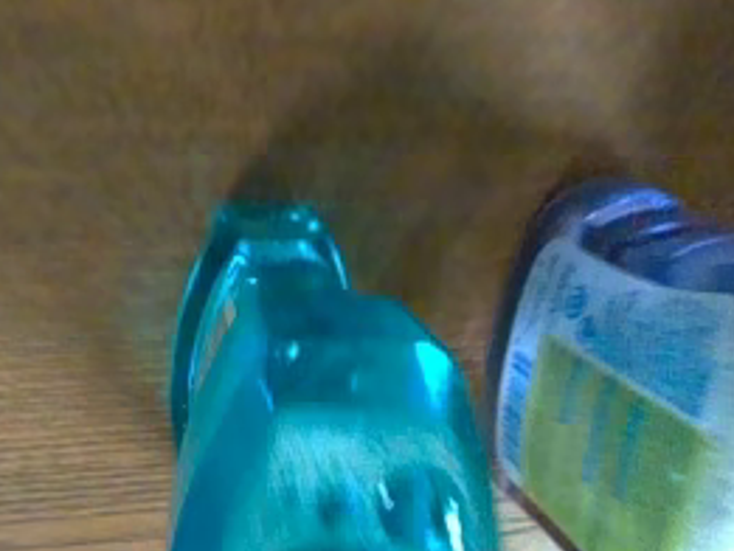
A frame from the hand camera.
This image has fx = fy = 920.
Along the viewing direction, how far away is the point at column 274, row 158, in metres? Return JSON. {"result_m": 0.218}
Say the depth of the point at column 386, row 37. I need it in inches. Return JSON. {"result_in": 8.6}
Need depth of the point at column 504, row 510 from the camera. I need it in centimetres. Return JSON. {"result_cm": 24.7}
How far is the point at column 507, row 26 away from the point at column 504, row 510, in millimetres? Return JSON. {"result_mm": 124}
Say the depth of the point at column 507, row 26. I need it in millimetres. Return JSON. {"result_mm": 223}
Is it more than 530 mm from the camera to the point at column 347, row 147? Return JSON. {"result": false}
